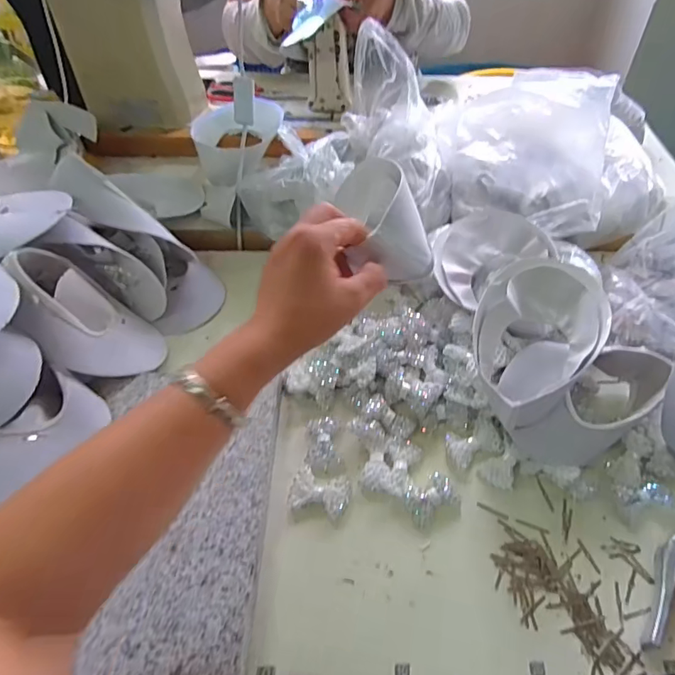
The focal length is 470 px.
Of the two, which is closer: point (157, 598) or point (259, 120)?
point (157, 598)

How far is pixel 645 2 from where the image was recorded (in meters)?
1.40

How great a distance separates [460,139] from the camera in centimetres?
60.4

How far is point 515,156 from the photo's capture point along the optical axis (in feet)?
1.85

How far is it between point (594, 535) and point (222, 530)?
1.037ft

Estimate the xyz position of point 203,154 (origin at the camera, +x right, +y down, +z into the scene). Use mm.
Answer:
(-194, -274, 719)

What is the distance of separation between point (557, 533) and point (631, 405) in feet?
0.53

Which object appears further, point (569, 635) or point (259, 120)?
point (259, 120)

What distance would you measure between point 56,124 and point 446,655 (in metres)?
0.80

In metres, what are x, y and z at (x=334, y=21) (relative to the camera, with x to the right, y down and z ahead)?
(-0.001, -0.501, 0.730)

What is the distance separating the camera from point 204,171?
737 mm

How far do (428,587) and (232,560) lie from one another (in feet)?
0.52

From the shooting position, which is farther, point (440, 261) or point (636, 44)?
point (636, 44)

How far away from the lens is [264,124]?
2.462ft

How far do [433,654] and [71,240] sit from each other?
494 mm

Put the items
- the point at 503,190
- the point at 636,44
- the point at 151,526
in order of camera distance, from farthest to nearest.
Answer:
the point at 636,44
the point at 503,190
the point at 151,526

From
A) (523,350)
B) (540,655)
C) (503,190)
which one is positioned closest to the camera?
(540,655)

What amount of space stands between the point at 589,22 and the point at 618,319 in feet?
5.94

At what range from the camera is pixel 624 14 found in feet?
4.89

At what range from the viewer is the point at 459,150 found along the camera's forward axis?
1.994 feet

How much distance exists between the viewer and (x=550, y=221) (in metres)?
0.53

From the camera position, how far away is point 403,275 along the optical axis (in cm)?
37.2

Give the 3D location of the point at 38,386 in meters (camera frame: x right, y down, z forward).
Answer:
(-0.258, 0.041, 0.451)
